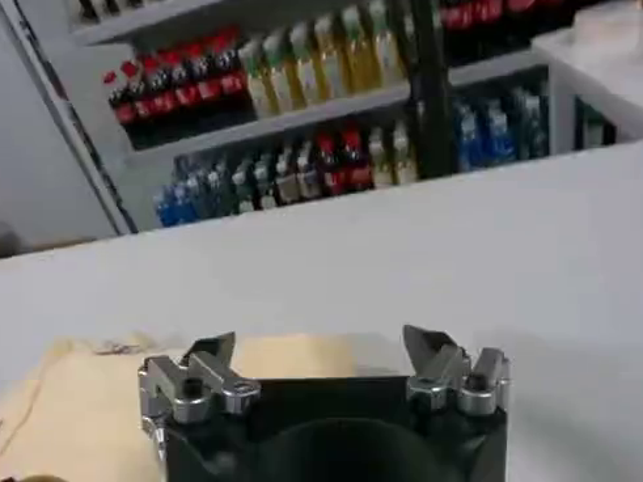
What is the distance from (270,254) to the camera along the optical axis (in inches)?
17.13

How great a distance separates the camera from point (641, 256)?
30.1 cm

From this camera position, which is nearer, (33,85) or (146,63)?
(146,63)

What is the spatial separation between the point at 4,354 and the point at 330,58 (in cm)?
100.3

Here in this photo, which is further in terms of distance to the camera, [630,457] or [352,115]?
[352,115]

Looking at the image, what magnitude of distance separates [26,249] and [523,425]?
2.798 m

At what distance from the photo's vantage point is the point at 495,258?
13.40 inches

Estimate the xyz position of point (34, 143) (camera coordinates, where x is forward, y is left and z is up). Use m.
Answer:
(2.056, 1.390, 0.472)

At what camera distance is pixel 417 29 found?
992 millimetres

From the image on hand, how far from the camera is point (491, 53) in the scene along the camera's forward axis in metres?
1.082

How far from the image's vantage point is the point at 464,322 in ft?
0.956

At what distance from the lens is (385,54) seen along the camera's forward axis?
112.4cm

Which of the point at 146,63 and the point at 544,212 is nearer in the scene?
the point at 544,212

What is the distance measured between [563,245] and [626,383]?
0.129 m

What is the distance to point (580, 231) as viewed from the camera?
0.342m

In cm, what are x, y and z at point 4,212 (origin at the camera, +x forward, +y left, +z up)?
(228.2, 171.5, 15.2)

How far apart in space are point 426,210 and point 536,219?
99 millimetres

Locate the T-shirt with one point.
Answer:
(83, 398)
